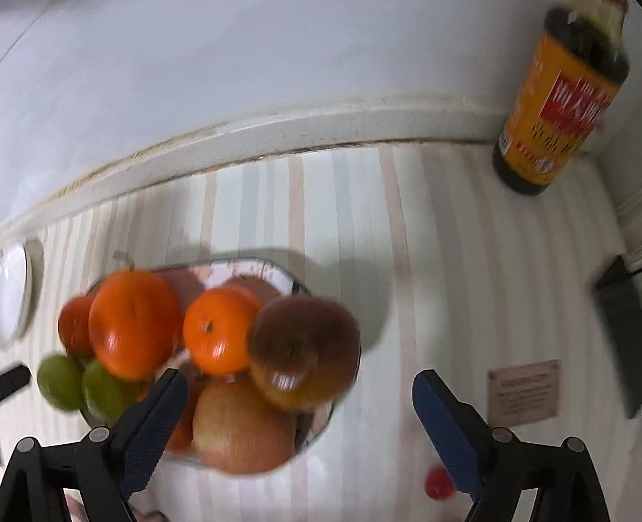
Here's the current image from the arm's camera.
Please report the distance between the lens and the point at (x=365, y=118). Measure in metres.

Roughly 0.232 m from the viewpoint.

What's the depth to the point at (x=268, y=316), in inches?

Its depth is about 5.6 in.

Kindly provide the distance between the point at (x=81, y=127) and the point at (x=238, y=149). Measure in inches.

Around 6.3 in.

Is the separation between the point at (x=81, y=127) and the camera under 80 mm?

no

